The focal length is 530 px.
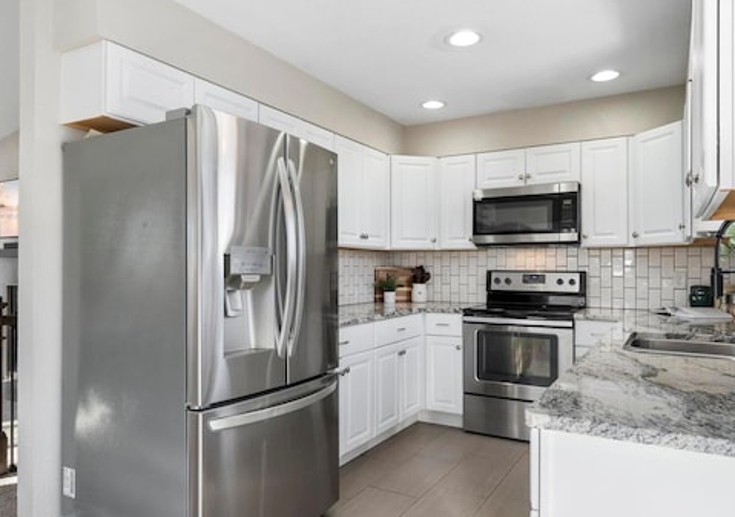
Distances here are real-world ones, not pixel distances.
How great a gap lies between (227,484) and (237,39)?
2.22 metres

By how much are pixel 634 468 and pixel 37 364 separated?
7.06 ft

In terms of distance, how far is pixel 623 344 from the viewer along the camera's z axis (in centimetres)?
206

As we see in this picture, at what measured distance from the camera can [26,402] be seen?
2.08m

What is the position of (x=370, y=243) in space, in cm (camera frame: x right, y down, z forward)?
(2, -11, 397)

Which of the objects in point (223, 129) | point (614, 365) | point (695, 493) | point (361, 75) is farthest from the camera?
point (361, 75)

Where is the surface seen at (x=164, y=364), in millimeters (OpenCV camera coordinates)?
(-720, 377, 1838)

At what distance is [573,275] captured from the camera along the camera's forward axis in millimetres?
4041

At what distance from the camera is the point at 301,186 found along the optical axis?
229cm

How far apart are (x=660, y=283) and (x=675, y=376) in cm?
269

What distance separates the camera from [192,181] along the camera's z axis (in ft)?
6.03

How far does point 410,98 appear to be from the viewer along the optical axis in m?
3.93

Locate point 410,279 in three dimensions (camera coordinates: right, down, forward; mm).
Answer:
(377, 197, 4724)

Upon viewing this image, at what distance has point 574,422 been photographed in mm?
1045

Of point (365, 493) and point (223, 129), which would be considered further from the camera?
point (365, 493)

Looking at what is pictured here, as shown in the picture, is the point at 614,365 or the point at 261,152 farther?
the point at 261,152

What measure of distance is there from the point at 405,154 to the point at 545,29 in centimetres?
189

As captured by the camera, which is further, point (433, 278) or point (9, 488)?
point (433, 278)

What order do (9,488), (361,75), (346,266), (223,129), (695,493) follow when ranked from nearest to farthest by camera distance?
(695,493) < (223,129) < (9,488) < (361,75) < (346,266)

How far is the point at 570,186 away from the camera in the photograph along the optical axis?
12.4 feet

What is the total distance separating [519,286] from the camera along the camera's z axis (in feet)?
13.8

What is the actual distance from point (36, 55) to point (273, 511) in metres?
2.08

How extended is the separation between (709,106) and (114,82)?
204 cm
